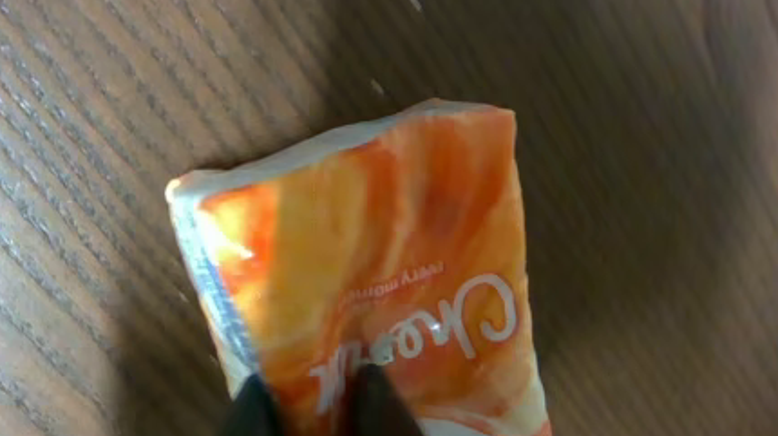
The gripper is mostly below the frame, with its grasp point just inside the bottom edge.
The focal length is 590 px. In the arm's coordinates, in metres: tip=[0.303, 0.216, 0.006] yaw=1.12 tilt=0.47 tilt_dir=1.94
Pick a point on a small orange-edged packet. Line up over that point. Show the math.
Small orange-edged packet: pixel (351, 237)
Where the gripper would land: (302, 422)
Error right in the image ≈ 0.005 m
Error up in the image ≈ 0.031 m
Image right, in the arm's axes = (cos(yaw), sin(yaw)) = (cos(1.12), sin(1.12)) = (0.436, 0.900)
Image up, in the arm's axes = (-sin(yaw), cos(yaw)) = (-0.900, 0.436)
Move = error right · image right + error up · image up = 0.005 · (0.436, 0.900) + 0.031 · (-0.900, 0.436) = (-0.026, 0.018) m
Target = tip + move = (0.303, 0.216) + (-0.026, 0.018) = (0.277, 0.234) m
Length of the move = √((-0.026)² + 0.018²) = 0.032 m
Already lined up (within 0.02 m)? 0.032 ≥ 0.02, so no
